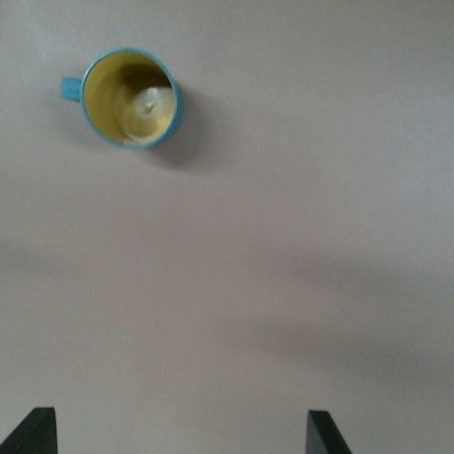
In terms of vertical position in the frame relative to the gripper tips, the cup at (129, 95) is further up.
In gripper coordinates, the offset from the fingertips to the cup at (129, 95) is 0.076 m left, 0.205 m up and 0.313 m forward.
